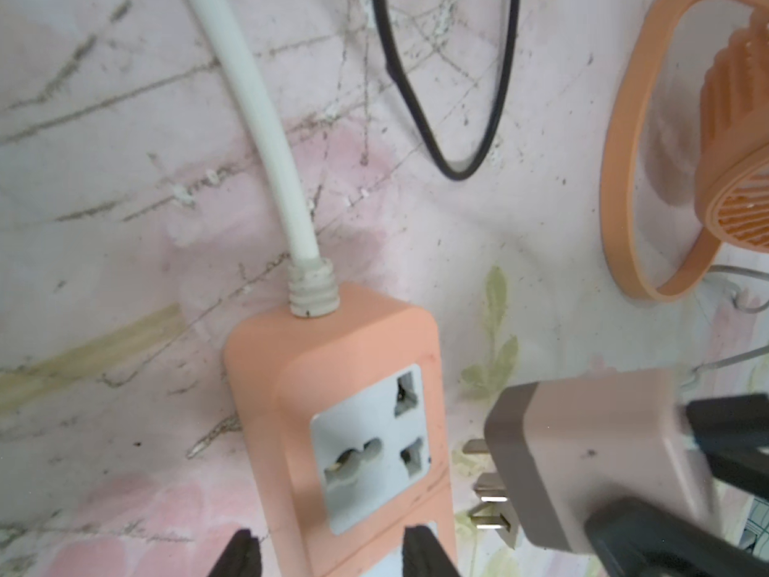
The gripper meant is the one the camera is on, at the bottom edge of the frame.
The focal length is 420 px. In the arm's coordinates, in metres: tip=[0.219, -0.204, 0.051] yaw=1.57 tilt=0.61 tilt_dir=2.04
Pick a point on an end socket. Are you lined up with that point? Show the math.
End socket: at (370, 448)
Spot straight below the gripper: (316, 532)
Gap right in the picture ≈ 0.018 m
Gap up in the picture ≈ 0.014 m
Picture right, in the arm's axes = (cos(yaw), sin(yaw)) = (cos(1.57), sin(1.57)) = (0.001, 1.000)
Picture up, in the arm's axes = (-sin(yaw), cos(yaw)) = (-1.000, 0.001)
Move = gap right · picture right + gap up · picture up = 0.018 · (0.001, 1.000) + 0.014 · (-1.000, 0.001) = (-0.014, 0.018) m
New position = tip + move = (0.219, -0.204) + (-0.014, 0.018) = (0.205, -0.186) m
Distance to move = √((-0.014)² + 0.018²) = 0.023 m
Lined up (within 0.02 m)? 0.023 ≥ 0.02, so no
